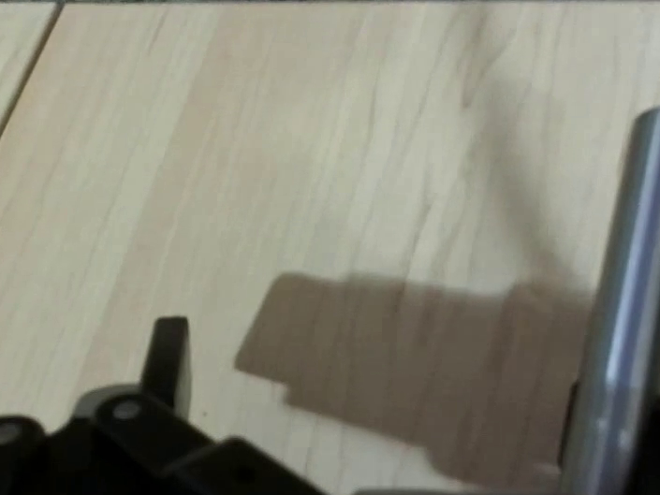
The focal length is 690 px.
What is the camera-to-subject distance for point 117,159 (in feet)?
0.694

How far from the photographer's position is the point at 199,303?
0.180 meters

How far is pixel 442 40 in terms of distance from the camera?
0.193 m

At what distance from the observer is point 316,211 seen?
0.182 m

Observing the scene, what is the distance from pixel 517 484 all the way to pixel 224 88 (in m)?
0.138

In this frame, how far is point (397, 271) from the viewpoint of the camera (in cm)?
16.8

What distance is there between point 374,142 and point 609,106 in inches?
2.20

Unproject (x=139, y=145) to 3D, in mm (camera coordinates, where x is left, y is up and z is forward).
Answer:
(59, 32, 211)

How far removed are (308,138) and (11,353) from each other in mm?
107

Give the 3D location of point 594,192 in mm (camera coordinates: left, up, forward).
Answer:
(-59, 12, 163)

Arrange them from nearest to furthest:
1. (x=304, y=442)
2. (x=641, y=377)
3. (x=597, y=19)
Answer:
(x=641, y=377) → (x=304, y=442) → (x=597, y=19)

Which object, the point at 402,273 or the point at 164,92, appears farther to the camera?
the point at 164,92

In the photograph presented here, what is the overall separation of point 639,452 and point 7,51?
0.801 ft

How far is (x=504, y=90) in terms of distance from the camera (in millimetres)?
181

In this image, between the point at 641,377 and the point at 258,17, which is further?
the point at 258,17

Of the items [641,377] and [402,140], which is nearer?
[641,377]

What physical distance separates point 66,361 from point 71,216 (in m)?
0.048

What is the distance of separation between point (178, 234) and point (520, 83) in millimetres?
98

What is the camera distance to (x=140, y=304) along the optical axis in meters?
0.186

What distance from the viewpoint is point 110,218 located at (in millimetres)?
202

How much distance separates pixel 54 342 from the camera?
190mm

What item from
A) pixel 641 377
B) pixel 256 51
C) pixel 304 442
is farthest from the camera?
pixel 256 51

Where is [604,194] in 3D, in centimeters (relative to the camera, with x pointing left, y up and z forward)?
(-6.1, 1.2, 16.2)
